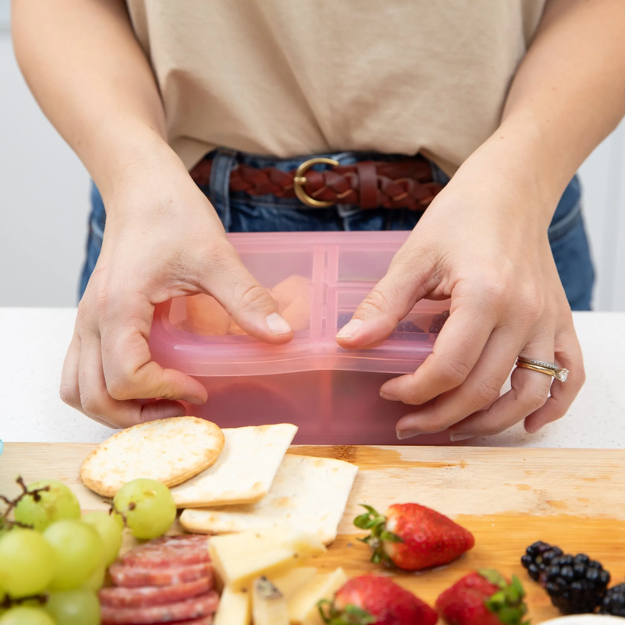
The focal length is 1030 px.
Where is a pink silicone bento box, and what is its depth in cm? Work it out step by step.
Location: (312, 351)
Opposite edges: (154, 356), (434, 333)
Size in pixels = sqrt((434 - 154)**2 + (356 - 333)**2) = 281 px
Actual size ~ 14.1 cm
Distance from the camera = focal length * actual size / size in pixels = 1030 * 14.1 / 281 = 51.7 cm
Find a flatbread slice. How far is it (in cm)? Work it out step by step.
Location: (287, 501)
Opposite edges: (185, 528), (352, 482)
Size in pixels = sqrt((352 - 185)**2 + (528 - 482)**2) = 173 px
Actual size ~ 7.8 cm
Distance from the camera = focal length * actual size / size in pixels = 1030 * 7.8 / 173 = 46.4 cm
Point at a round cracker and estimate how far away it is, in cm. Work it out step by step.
Location: (152, 453)
Opposite edges: (80, 473), (222, 435)
Size in pixels = sqrt((222 - 80)**2 + (473 - 435)**2) = 147 px
Actual size ~ 6.9 cm
Distance from the camera = focal length * actual size / size in pixels = 1030 * 6.9 / 147 = 48.3 cm
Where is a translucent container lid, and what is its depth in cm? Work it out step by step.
Location: (304, 303)
Opposite edges: (152, 333), (447, 300)
Size in pixels = sqrt((447 - 152)**2 + (333 - 300)**2) = 297 px
Actual size ~ 15.4 cm
Distance from the camera = focal length * actual size / size in pixels = 1030 * 15.4 / 297 = 53.4 cm
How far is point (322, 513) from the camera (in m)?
0.458
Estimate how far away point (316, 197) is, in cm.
63.6
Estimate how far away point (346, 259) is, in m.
0.590
